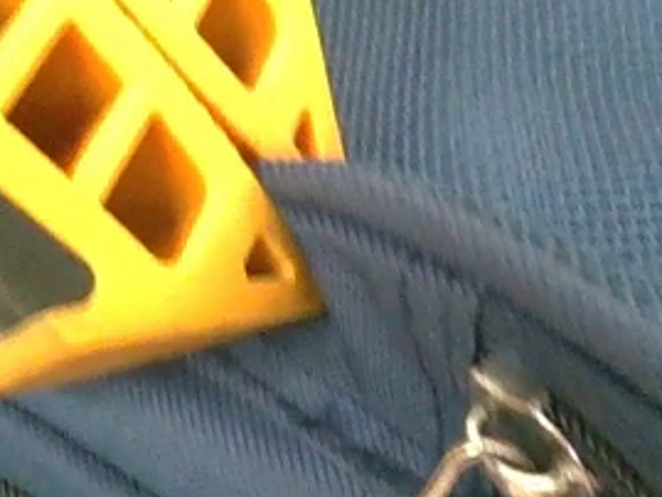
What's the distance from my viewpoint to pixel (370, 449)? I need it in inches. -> 4.0 inches.
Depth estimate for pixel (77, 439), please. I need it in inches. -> 4.5 inches.
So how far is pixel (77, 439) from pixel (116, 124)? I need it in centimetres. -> 4.9 centimetres.
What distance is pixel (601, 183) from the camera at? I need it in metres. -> 0.118 metres.
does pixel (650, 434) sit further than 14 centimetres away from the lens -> Nope.
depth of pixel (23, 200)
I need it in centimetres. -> 7.0 centimetres.
